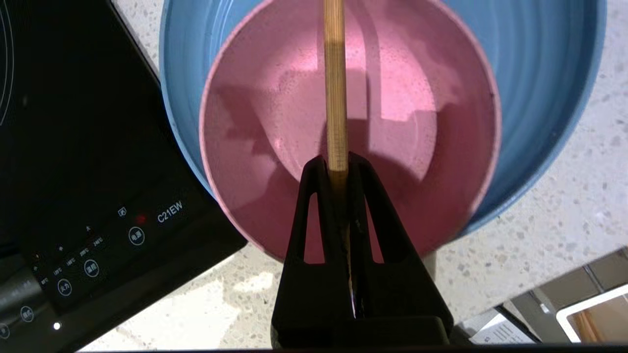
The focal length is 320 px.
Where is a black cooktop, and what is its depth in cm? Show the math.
Pixel: (88, 147)
Opposite edges: (123, 22), (123, 321)
Size in the image = 321 - 22 = 299 px
Physical size ≈ 20.0 cm
Depth = focal length * physical size / size in the image = 320 * 20.0 / 299 = 21.4 cm
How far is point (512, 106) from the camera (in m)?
0.148
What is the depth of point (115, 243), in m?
0.214
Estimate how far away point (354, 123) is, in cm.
16.6
